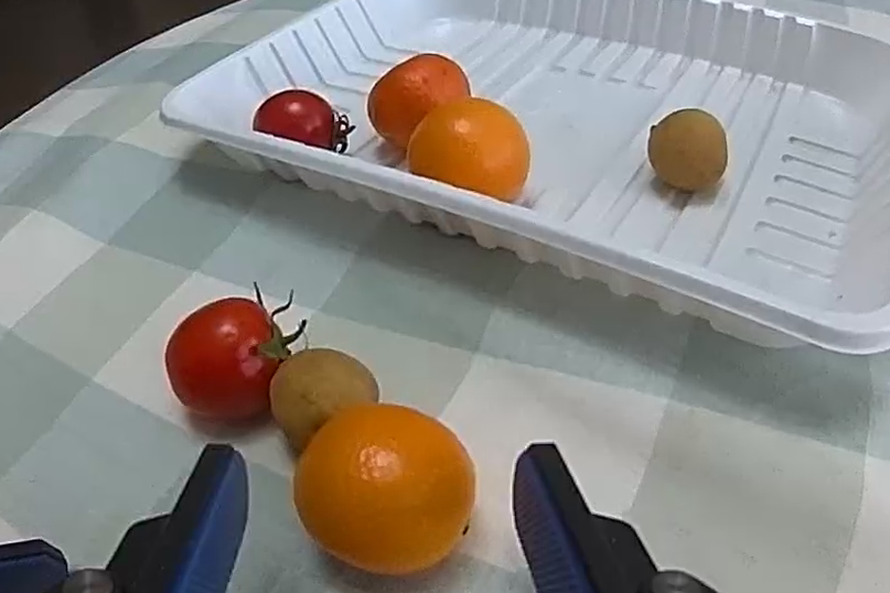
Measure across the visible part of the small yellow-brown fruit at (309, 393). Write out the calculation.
Actual span: about 2.5 cm
Edge pixels: (274, 418), (359, 360)
Span in the image = sqrt((359 - 274)^2 + (418 - 360)^2) = 103 px
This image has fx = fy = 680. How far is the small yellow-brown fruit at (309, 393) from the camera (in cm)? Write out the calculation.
Distance = focal length * actual span / span in the image = 680 * 2.5 / 103 = 16.5 cm
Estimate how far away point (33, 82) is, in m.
2.02
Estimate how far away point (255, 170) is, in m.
0.27
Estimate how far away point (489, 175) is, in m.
0.20
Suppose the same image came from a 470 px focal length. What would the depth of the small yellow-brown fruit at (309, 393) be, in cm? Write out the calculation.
Distance = focal length * actual span / span in the image = 470 * 2.5 / 103 = 11.4 cm
